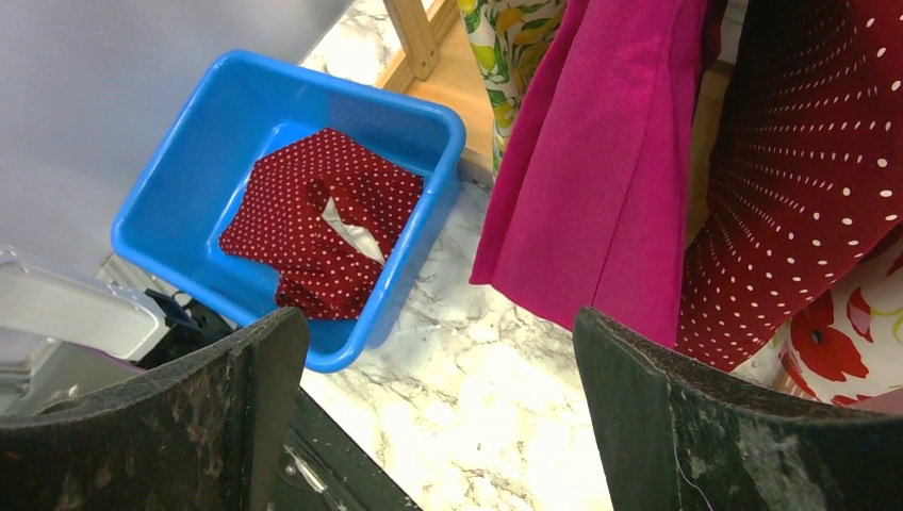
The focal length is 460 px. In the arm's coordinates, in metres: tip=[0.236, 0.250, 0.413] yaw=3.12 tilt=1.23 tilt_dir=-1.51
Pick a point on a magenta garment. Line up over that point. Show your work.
Magenta garment: pixel (581, 244)
Spot straight below the gripper: (539, 393)
Gap right in the image ≈ 0.051 m
Gap up in the image ≈ 0.060 m
Image right, in the arm's axes = (cos(yaw), sin(yaw)) = (cos(3.12), sin(3.12)) = (-1.000, 0.022)
Image up, in the arm's axes = (-sin(yaw), cos(yaw)) = (-0.022, -1.000)
Move = gap right × image right + gap up × image up = 0.051 × (-1.000, 0.022) + 0.060 × (-0.022, -1.000) = (-0.052, -0.059) m
New position = tip + move = (0.236, 0.250) + (-0.052, -0.059) = (0.184, 0.191) m
Distance to move = √((-0.052)² + (-0.059)²) = 0.079 m
Already lined up (within 0.02 m)? 0.079 ≥ 0.02, so no
